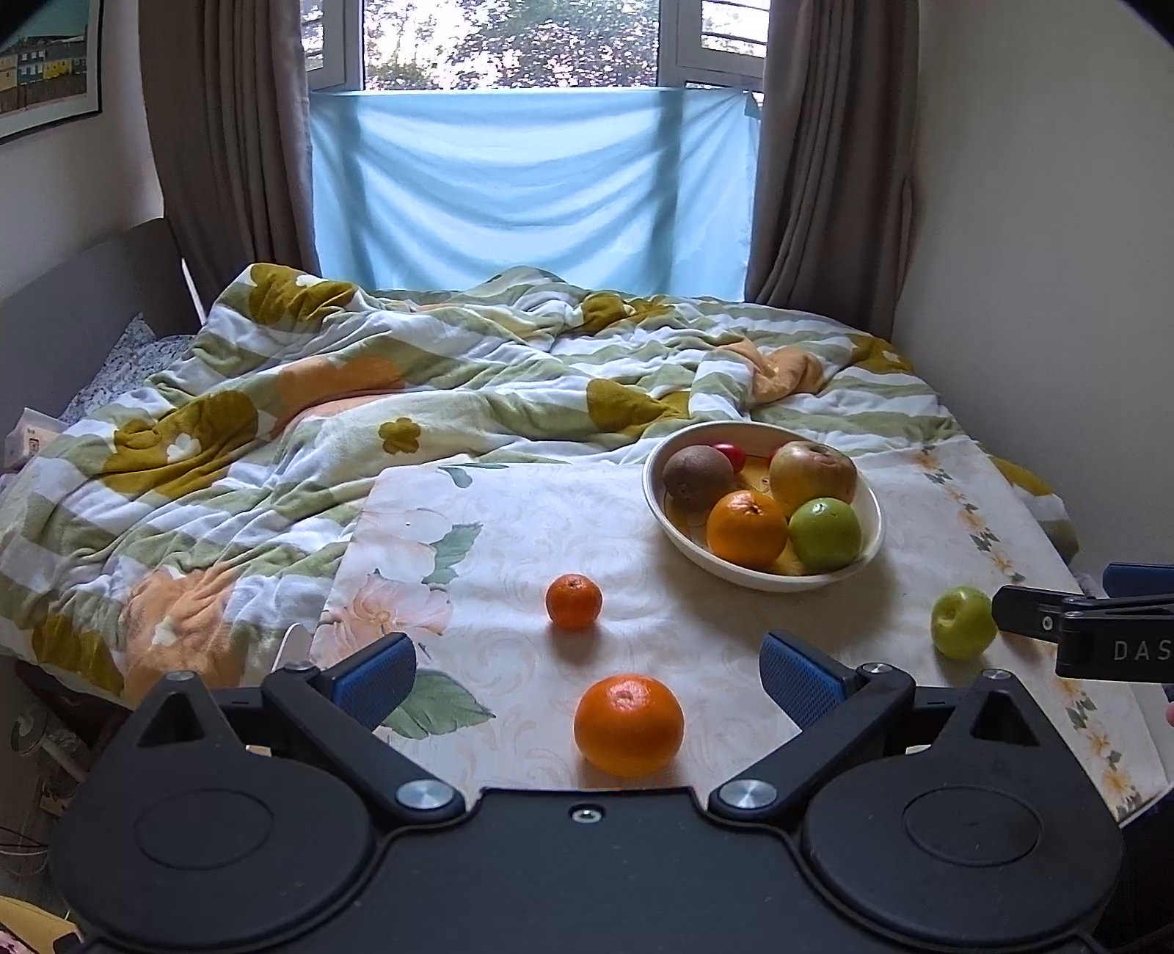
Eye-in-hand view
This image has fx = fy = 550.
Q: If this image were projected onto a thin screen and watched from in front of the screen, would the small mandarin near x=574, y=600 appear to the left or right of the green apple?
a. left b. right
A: a
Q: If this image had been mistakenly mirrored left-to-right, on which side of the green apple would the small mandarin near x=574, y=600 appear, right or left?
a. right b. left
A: a
